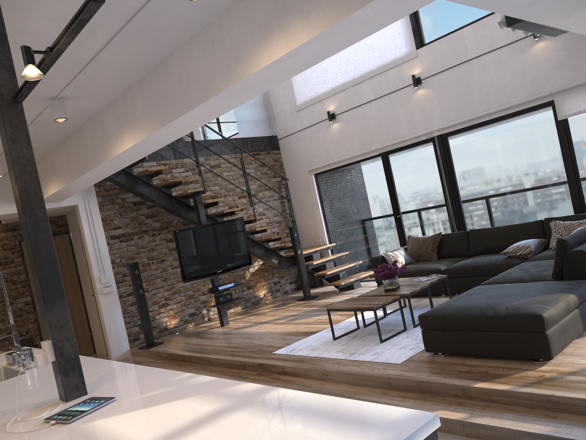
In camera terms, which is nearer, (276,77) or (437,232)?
(276,77)

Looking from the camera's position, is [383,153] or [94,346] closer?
[383,153]

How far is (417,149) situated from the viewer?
761 cm

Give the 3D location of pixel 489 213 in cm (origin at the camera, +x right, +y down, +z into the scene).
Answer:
(270, -19, 696)

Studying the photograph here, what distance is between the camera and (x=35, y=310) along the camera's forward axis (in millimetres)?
8140

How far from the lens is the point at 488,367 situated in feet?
11.7

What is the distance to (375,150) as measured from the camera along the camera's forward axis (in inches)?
318

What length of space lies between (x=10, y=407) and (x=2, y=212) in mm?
4700

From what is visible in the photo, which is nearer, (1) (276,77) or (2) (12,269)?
(1) (276,77)

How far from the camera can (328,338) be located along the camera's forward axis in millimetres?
5362

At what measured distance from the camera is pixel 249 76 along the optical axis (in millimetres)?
3104

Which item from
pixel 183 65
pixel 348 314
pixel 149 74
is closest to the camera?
pixel 183 65

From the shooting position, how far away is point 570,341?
3.58m

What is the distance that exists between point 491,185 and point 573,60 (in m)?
1.78

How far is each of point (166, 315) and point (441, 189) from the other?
178 inches

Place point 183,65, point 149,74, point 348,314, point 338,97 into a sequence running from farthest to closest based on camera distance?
point 338,97 → point 348,314 → point 149,74 → point 183,65

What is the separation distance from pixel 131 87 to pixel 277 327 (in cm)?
357

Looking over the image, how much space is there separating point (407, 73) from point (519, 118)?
177 cm

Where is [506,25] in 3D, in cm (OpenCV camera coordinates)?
(175, -166, 416)

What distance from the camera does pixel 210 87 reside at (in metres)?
3.39

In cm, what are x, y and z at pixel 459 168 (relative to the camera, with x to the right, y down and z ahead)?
(236, -84, 717)

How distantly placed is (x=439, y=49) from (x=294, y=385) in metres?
5.03

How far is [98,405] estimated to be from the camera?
213 cm
